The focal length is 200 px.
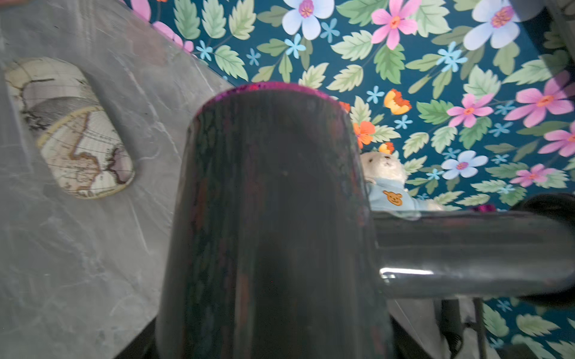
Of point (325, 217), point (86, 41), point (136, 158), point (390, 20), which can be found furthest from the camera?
point (390, 20)

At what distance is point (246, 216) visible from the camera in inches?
2.40

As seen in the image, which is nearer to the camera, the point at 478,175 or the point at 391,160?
the point at 391,160

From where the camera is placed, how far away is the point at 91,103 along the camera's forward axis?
0.675ft

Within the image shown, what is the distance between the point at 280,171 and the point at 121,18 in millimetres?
469

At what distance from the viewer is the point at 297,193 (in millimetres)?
64

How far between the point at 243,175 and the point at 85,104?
252mm

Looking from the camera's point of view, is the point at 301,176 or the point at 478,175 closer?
the point at 301,176

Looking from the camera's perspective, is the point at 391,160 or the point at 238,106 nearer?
the point at 238,106

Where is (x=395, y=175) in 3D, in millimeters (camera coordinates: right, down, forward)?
(239, -9, 461)

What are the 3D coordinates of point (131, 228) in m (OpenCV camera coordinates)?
(-0.168, 0.050, 0.208)

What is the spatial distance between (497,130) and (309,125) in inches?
22.98

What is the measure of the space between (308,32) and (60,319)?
18.78 inches

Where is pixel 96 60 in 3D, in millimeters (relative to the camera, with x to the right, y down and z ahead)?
(-269, -157, 270)

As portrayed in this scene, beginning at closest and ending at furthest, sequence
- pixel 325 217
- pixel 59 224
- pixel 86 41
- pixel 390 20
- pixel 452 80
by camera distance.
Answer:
pixel 325 217 → pixel 59 224 → pixel 86 41 → pixel 390 20 → pixel 452 80

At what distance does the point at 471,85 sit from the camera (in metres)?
0.397

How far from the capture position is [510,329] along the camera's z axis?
1.928 feet

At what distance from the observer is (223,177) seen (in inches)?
2.55

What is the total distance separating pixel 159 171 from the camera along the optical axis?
0.253 meters

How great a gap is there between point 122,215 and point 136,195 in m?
0.026

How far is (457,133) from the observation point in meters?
0.467

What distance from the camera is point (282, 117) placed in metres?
0.070
